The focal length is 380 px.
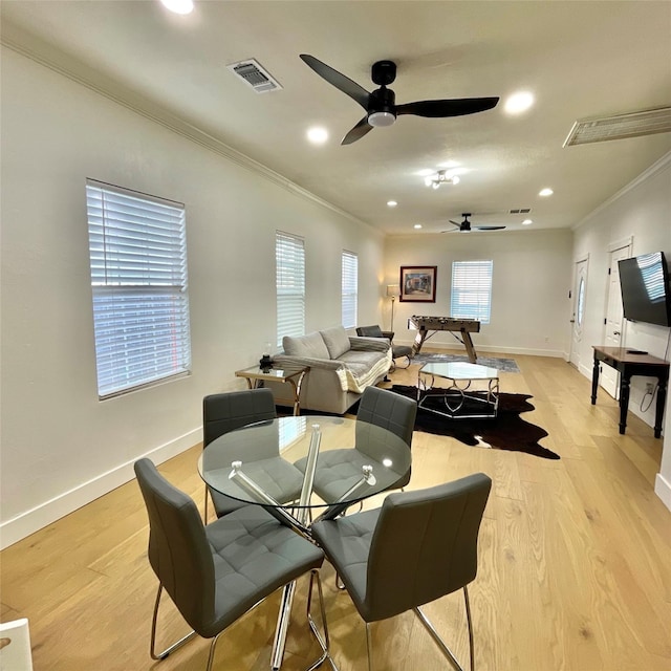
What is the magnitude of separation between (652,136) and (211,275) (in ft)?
13.1

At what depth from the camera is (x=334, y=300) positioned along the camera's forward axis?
6281 millimetres

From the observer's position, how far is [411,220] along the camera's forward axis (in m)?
7.12

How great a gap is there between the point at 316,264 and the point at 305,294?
548 millimetres

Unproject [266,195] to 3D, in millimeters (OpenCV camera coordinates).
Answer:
(-771, -1571, 4254)

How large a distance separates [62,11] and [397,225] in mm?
6512

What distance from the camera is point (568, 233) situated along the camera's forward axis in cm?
781

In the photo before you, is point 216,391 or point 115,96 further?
point 216,391

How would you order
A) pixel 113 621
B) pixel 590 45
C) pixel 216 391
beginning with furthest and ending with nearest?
pixel 216 391 > pixel 590 45 > pixel 113 621

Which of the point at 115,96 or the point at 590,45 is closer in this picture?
the point at 590,45

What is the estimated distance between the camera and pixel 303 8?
179 cm

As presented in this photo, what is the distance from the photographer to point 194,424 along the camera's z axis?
11.1ft

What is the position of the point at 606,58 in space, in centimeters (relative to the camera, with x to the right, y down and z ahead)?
(151, -155, 212)

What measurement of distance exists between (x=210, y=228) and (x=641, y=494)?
3.95 meters

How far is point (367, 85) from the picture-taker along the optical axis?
2461mm

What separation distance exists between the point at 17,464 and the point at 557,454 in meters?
3.86

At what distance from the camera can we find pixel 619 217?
5.02 m

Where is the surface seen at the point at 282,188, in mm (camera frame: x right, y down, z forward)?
(-636, -1768, 4551)

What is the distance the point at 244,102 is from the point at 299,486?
2546 millimetres

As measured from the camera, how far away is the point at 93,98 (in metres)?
2.40

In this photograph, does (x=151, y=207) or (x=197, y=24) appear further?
(x=151, y=207)

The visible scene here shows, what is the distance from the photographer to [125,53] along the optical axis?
2150mm

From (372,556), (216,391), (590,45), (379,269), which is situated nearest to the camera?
(372,556)
